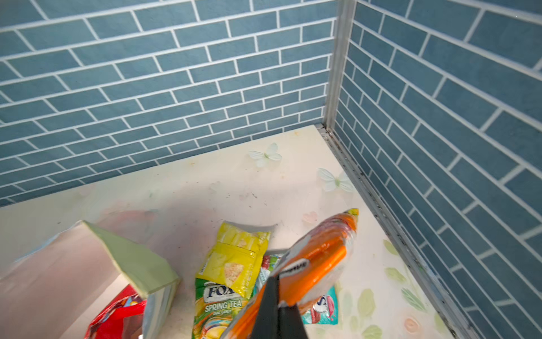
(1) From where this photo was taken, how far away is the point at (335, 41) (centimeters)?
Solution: 54.2 centimeters
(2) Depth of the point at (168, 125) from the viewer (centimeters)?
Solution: 59.1 centimeters
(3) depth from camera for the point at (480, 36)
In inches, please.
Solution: 10.2 inches
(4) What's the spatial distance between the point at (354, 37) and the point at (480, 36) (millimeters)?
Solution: 305 millimeters
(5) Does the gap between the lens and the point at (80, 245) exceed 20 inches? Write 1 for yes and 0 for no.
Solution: 0
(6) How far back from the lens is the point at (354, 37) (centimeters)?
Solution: 50.3 centimeters
